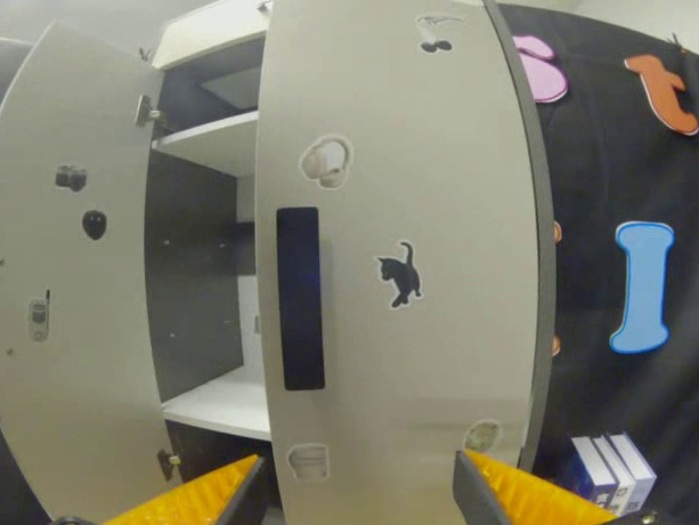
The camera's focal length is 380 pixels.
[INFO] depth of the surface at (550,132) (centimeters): 61.3
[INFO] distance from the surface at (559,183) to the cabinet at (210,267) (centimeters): 66.4
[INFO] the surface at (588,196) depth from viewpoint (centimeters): 59.1
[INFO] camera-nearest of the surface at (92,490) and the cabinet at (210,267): surface at (92,490)
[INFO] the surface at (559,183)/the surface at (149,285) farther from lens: surface at (559,183)
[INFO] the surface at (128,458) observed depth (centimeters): 34.0
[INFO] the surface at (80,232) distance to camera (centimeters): 32.8
